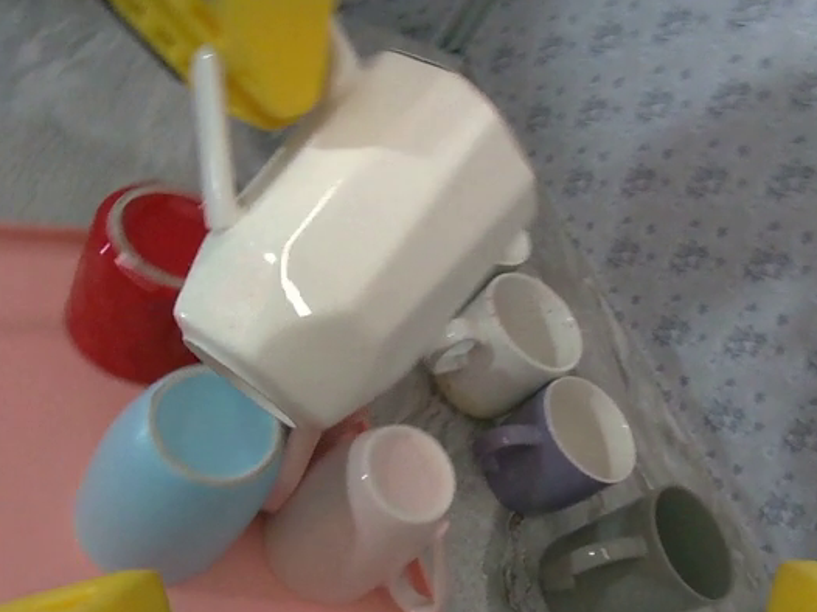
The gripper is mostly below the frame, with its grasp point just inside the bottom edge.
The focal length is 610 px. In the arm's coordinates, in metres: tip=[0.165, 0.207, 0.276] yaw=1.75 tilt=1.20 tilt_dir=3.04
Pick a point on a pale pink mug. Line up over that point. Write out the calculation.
Pale pink mug: pixel (365, 511)
Spot straight below the gripper: below the image
Offset right in the image ≈ 0.061 m
Offset up in the image ≈ 0.095 m
Image right, in the arm's axes = (cos(yaw), sin(yaw)) = (cos(1.75), sin(1.75)) = (-0.178, 0.984)
Image up, in the arm's axes = (-sin(yaw), cos(yaw)) = (-0.984, -0.178)
Move = offset right × image right + offset up × image up = 0.061 × (-0.178, 0.984) + 0.095 × (-0.984, -0.178) = (-0.104, 0.043) m
Target = tip + move = (0.165, 0.207) + (-0.104, 0.043) = (0.061, 0.250) m
Length of the move = √((-0.104)² + 0.043²) = 0.113 m
Lined up before moving (within 0.02 m)? 0.113 ≥ 0.02, so no
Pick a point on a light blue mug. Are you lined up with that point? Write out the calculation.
Light blue mug: pixel (184, 469)
Spot straight below the gripper: below the image
Offset right in the image ≈ -0.024 m
Offset up in the image ≈ 0.088 m
Image right, in the arm's axes = (cos(yaw), sin(yaw)) = (cos(1.75), sin(1.75)) = (-0.178, 0.984)
Image up, in the arm's axes = (-sin(yaw), cos(yaw)) = (-0.984, -0.178)
Move = offset right × image right + offset up × image up = -0.024 × (-0.178, 0.984) + 0.088 × (-0.984, -0.178) = (-0.082, -0.039) m
Target = tip + move = (0.165, 0.207) + (-0.082, -0.039) = (0.083, 0.168) m
Length of the move = √((-0.082)² + (-0.039)²) = 0.091 m
Lined up (within 0.02 m)? 0.091 ≥ 0.02, so no
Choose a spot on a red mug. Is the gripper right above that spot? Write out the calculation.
Red mug: pixel (148, 229)
Spot straight below the gripper: below the image
Offset right in the image ≈ -0.072 m
Offset up in the image ≈ 0.222 m
Image right, in the arm's axes = (cos(yaw), sin(yaw)) = (cos(1.75), sin(1.75)) = (-0.178, 0.984)
Image up, in the arm's axes = (-sin(yaw), cos(yaw)) = (-0.984, -0.178)
Move = offset right × image right + offset up × image up = -0.072 × (-0.178, 0.984) + 0.222 × (-0.984, -0.178) = (-0.206, -0.110) m
Target = tip + move = (0.165, 0.207) + (-0.206, -0.110) = (-0.041, 0.097) m
Length of the move = √((-0.206)² + (-0.110)²) = 0.234 m
Lined up (within 0.02 m)? 0.234 ≥ 0.02, so no
